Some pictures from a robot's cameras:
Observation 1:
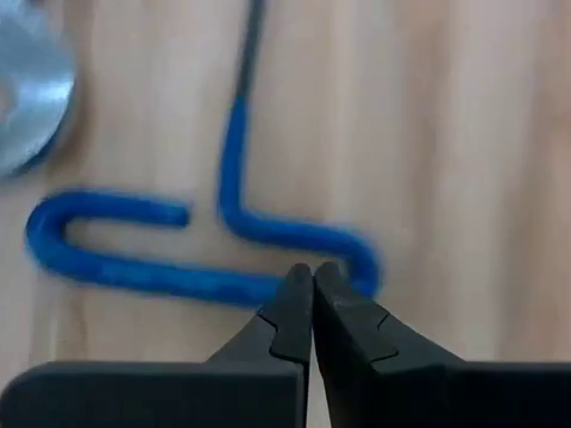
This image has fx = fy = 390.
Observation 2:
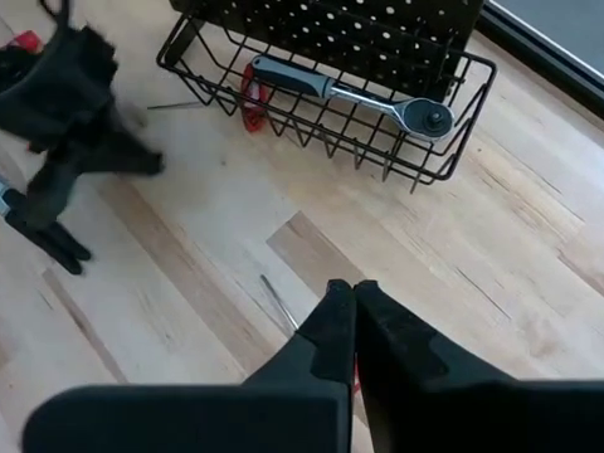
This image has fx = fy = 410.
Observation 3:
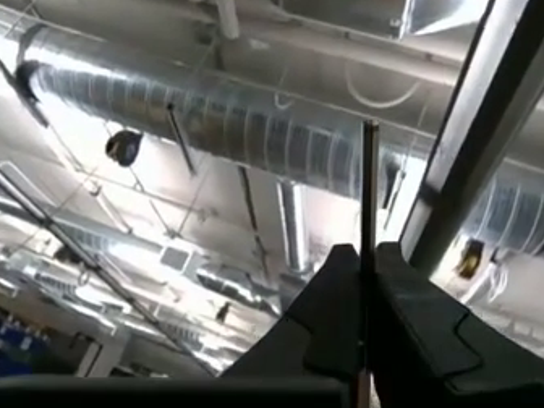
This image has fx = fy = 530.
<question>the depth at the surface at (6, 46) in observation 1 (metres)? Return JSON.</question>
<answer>{"value_m": 0.112}</answer>
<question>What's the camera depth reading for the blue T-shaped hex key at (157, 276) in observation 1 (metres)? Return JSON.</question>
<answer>{"value_m": 0.114}</answer>
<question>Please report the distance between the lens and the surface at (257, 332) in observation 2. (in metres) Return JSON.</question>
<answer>{"value_m": 0.352}</answer>
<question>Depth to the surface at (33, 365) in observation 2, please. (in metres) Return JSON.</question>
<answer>{"value_m": 0.363}</answer>
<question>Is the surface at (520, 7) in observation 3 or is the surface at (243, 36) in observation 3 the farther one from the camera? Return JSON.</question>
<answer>{"value": "surface at (243, 36) in observation 3"}</answer>
